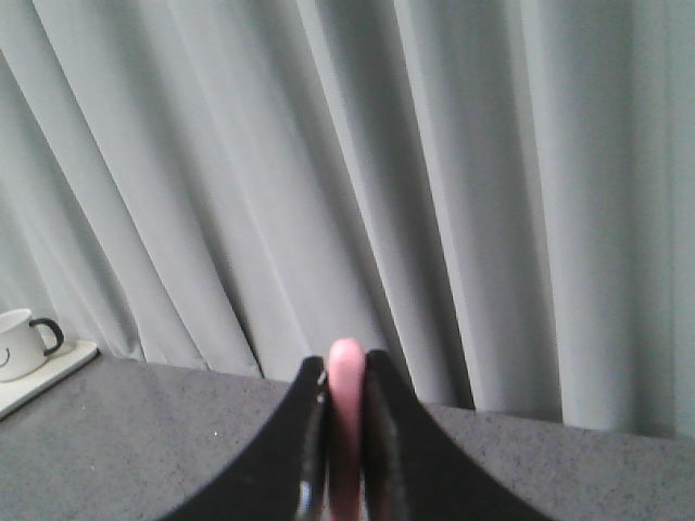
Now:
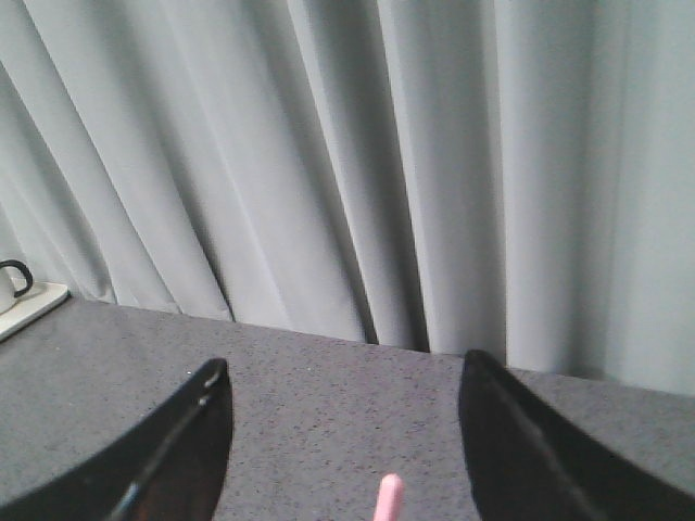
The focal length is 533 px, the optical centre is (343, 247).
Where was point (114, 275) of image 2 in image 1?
[142, 330]
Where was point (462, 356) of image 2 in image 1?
[511, 414]
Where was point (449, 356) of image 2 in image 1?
[496, 414]
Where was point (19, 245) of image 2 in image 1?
[50, 302]
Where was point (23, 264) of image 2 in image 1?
[54, 322]
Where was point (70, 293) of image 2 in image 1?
[99, 350]
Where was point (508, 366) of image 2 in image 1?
[565, 423]
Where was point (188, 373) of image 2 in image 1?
[214, 434]
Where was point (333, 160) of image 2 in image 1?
[364, 202]
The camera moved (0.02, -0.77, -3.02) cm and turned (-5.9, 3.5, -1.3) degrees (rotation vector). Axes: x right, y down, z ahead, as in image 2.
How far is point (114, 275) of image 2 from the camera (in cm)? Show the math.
Same point in image 1: (142, 330)
Lens distortion: small
With the camera's turn undone = (142, 330) rotated by (5.9, -3.5, 1.3) degrees = (105, 271)
Disparity in x = 105 − 114 = -9 px, too small to triangulate
Estimated depth ≈ 78.7 cm
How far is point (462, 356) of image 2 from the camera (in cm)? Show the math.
Same point in image 1: (511, 414)
Lens distortion: small
With the camera's turn undone = (511, 414) rotated by (5.9, -3.5, 1.3) degrees = (469, 356)
Disparity in x = 469 − 462 = 7 px, too small to triangulate
Estimated depth ≈ 57.1 cm
